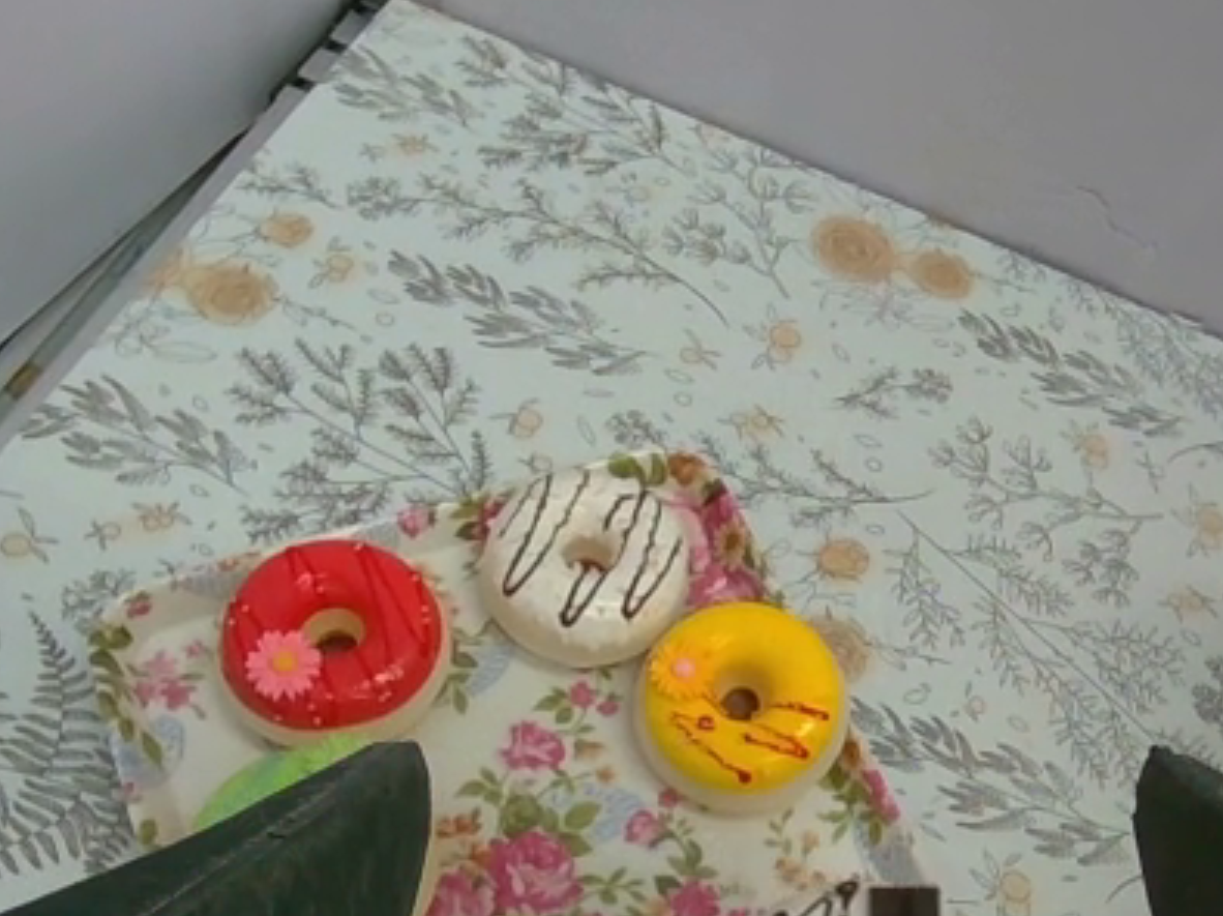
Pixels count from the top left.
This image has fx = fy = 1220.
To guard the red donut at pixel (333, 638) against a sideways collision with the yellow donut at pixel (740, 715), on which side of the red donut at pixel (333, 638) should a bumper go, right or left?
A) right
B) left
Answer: A
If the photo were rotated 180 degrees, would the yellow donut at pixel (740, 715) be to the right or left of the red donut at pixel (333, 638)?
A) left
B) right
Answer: A
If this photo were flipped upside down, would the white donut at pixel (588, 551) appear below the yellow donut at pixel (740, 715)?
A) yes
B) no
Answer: A
